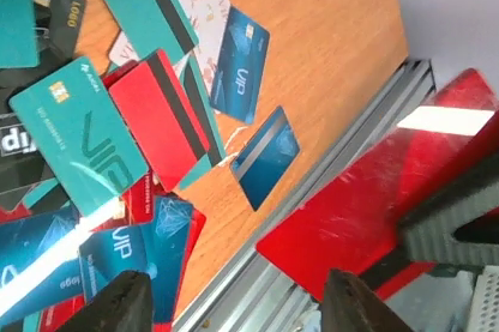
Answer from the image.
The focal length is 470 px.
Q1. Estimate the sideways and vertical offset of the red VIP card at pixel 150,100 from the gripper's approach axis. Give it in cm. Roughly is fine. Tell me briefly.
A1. Move 6cm left and 5cm down.

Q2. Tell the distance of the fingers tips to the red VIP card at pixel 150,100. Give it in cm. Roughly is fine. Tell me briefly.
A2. Estimated at 23cm.

